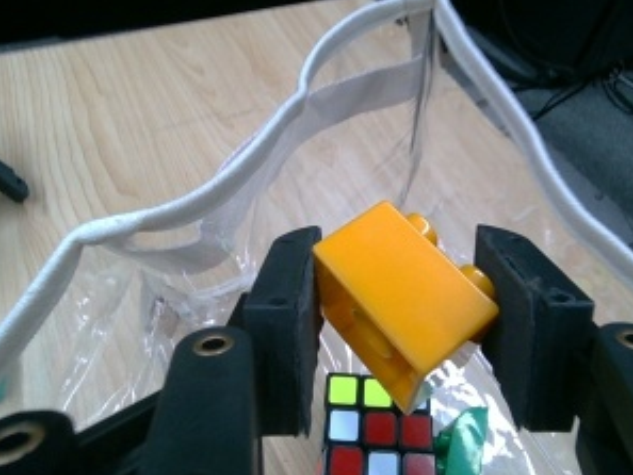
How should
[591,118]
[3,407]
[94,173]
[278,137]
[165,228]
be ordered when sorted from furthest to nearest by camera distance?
[591,118]
[94,173]
[3,407]
[278,137]
[165,228]

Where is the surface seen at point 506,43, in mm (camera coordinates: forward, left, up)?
(1483, -633, 648)

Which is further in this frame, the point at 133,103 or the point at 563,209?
the point at 133,103

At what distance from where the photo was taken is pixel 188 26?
512 millimetres

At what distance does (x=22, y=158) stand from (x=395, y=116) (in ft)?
1.065

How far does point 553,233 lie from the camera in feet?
1.249

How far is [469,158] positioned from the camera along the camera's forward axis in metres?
0.424

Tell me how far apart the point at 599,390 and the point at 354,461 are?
0.616ft

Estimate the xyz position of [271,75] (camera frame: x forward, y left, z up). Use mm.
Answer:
(474, 44, 164)

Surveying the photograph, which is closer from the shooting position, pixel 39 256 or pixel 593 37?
pixel 39 256

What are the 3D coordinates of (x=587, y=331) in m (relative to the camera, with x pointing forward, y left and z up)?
(0.065, -0.040, -0.014)

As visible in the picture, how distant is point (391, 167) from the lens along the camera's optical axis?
41.2cm

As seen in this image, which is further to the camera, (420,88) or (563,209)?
(420,88)

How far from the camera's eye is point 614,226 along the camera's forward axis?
47.22 inches

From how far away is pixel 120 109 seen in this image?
43.4 centimetres

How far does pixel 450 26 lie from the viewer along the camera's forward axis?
18.4 centimetres

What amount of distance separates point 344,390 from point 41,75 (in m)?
0.414

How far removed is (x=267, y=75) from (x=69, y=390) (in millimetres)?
328

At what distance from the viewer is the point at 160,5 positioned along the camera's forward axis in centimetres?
110.5

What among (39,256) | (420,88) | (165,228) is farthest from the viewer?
(39,256)

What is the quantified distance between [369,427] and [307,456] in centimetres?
6.6

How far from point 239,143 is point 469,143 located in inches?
8.51

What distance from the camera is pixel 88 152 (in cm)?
40.5
